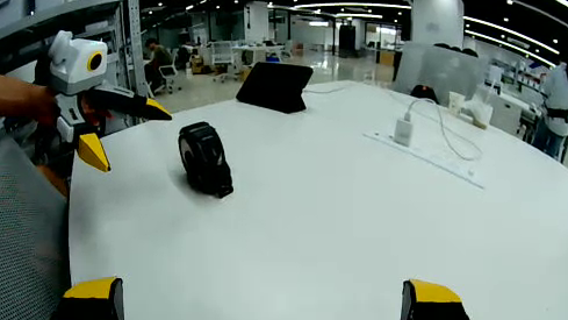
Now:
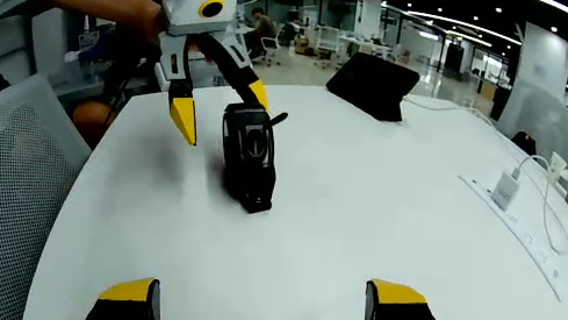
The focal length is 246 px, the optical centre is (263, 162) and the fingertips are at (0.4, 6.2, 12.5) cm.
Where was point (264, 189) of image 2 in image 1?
[226, 178]
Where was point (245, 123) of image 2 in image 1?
[201, 137]
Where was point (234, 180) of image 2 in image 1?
[202, 180]
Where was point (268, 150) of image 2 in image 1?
[221, 151]
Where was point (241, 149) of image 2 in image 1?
[203, 155]
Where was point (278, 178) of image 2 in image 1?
[228, 173]
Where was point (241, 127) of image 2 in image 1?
[198, 140]
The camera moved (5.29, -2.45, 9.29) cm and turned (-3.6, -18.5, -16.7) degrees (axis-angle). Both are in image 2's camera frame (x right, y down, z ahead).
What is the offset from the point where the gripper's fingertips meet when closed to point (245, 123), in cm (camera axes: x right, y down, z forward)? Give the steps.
Match in image 1: (201, 137)
Lens distortion: small
Without the rotation = (201, 137) rotated by (3.6, 18.5, 16.7) degrees = (292, 117)
Shift in x = 292 - 245 = 47 px
Pixels from centre = 292 - 263 = 29 px
Depth = (focal length · move right - pixels from centre · move ahead) / shift = (246 · 5.29 - 29 · 9.29) / 47 = (1301.34 - 269.41) / 47 = 1031.93 / 47 = 22.0 cm
Right of the camera = (x - centre x) · depth / focal length = (245 - 263) · 22.0 / 246 = -1.6 cm
Down from the camera = (y - centre y) · depth / focal length = (123 - 162) · 22.0 / 246 = -3.5 cm
Offset = (right, down, depth) - fingertips = (-1.6, -3.5, 22.0) - (0.4, 6.2, 12.5) = (-2.0, -9.7, 9.5) cm
Would the fingertips close on that exact spot? no
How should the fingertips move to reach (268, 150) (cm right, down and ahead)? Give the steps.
Match in image 1: (221, 151)
Lens distortion: small
Without the rotation = (221, 151) rotated by (3.6, 18.5, 16.7) degrees = (307, 135)
Shift in x = 307 - 268 = 39 px
Pixels from centre = 307 - 263 = 44 px
Depth = (focal length · move right - pixels from centre · move ahead) / shift = (246 · 5.29 - 44 · 9.29) / 39 = (1301.34 - 408.76) / 39 = 892.58 / 39 = 22.9 cm
Right of the camera = (x - centre x) · depth / focal length = (268 - 263) · 22.9 / 246 = 0.5 cm
Down from the camera = (y - centre y) · depth / focal length = (150 - 162) · 22.9 / 246 = -1.1 cm
Offset = (right, down, depth) - fingertips = (0.5, -1.1, 22.9) - (0.4, 6.2, 12.5) = (0.1, -7.3, 10.4) cm
Would the fingertips close on that exact spot? no
